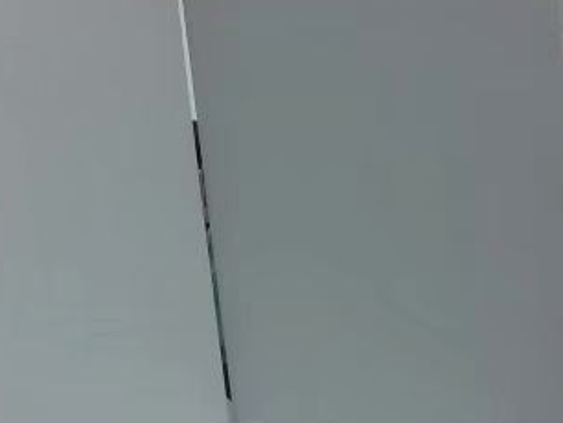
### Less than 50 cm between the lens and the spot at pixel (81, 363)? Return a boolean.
false

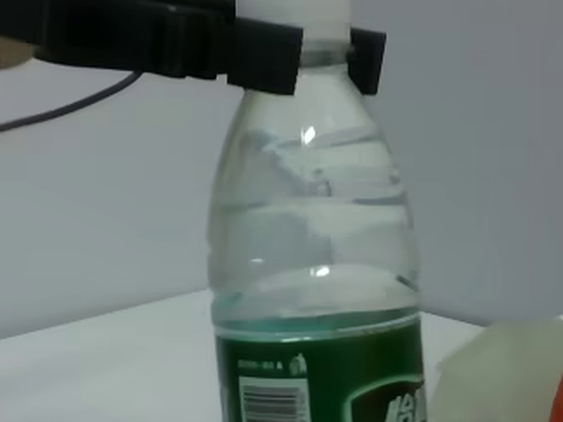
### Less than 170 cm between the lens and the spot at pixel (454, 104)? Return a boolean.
true

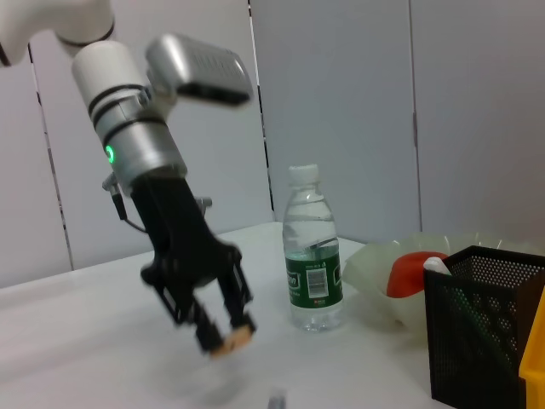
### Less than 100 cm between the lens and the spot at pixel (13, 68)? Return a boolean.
true

